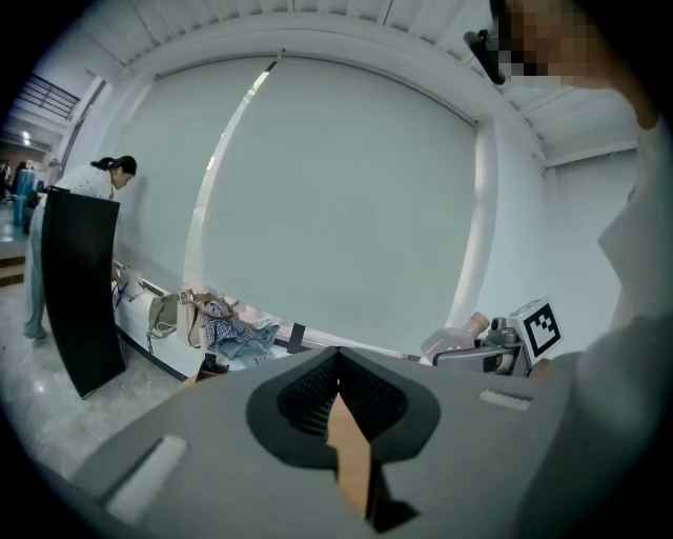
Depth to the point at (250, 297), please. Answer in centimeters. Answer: It's 87.5 centimeters away.
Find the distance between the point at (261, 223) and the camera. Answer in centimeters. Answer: Maybe 82.4 centimeters.
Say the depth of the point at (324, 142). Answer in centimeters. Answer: 77.9 centimeters or so.
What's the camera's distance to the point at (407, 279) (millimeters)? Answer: 885 millimeters.
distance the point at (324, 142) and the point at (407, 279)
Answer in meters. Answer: I get 0.937 meters.
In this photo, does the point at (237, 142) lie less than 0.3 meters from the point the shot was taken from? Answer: no
